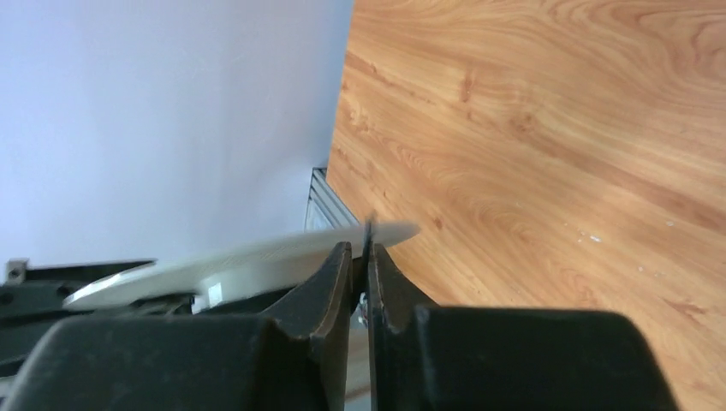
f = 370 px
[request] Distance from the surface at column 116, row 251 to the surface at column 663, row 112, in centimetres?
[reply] Around 86.1cm, point to point.
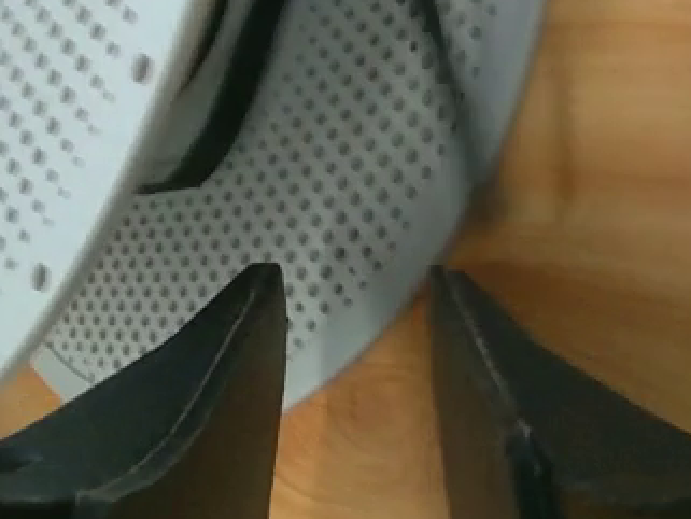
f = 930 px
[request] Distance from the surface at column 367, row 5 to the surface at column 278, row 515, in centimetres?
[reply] Around 9.7cm, point to point.
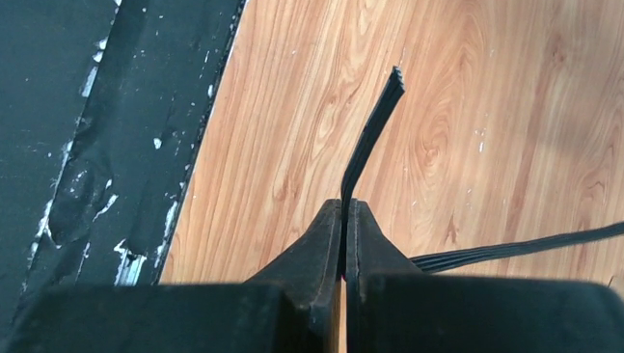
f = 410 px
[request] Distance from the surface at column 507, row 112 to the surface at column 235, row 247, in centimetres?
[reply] Around 24.8cm, point to point.
